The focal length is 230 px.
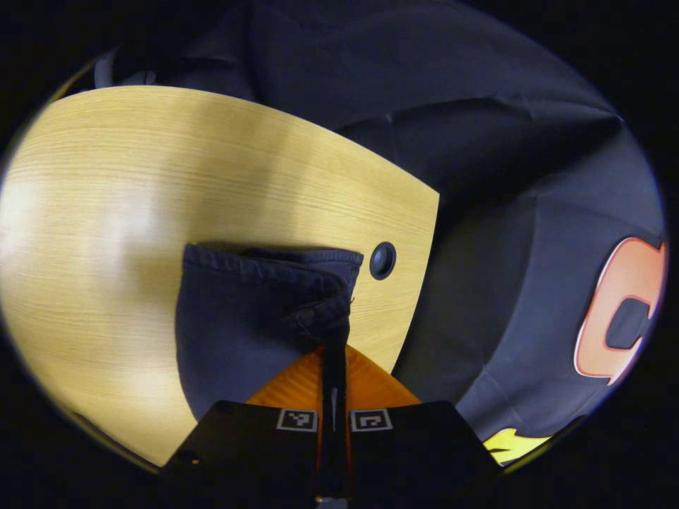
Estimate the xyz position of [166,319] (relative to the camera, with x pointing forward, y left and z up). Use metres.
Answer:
(0.155, 0.159, -0.067)

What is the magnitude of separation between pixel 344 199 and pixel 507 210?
28.8 centimetres

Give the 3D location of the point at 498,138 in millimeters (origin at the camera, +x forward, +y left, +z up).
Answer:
(307, -313, 262)

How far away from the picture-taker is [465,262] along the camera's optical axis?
1.240ft

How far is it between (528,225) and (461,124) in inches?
10.73

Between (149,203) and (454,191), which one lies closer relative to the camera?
(149,203)

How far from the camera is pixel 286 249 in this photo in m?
0.23

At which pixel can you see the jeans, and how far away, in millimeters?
[239, 318], 183 millimeters

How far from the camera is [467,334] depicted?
34.7 centimetres

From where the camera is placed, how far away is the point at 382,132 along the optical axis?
49.5cm

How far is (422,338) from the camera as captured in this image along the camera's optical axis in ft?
1.44

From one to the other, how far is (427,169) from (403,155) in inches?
3.01

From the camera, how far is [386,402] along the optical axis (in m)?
0.08

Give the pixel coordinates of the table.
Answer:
(119, 213)

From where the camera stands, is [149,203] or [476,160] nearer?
[149,203]

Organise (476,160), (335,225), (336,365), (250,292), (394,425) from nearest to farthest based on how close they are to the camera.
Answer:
(394,425) < (336,365) < (250,292) < (335,225) < (476,160)

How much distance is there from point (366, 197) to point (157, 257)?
0.828 ft

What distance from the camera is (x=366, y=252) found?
310mm

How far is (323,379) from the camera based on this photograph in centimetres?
9.9
